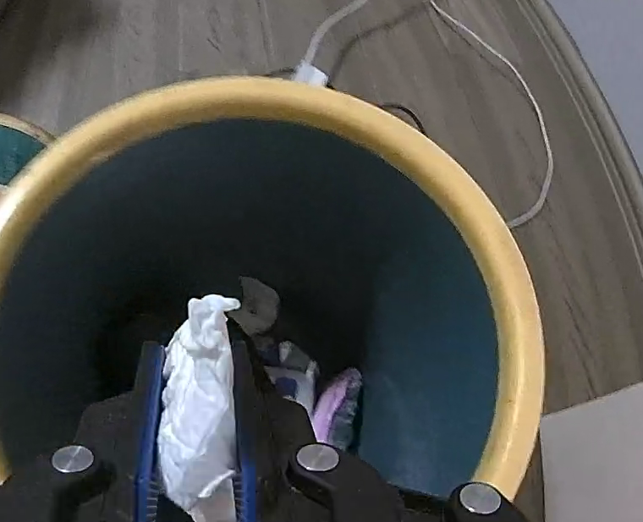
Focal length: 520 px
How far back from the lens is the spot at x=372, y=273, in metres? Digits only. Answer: 0.330
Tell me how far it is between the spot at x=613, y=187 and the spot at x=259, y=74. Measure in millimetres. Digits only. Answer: 447
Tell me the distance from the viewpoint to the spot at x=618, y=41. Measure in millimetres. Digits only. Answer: 488
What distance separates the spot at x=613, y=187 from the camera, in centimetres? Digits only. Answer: 53.5
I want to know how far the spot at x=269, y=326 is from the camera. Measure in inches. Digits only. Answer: 16.9
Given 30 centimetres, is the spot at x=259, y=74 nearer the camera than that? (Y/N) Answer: N
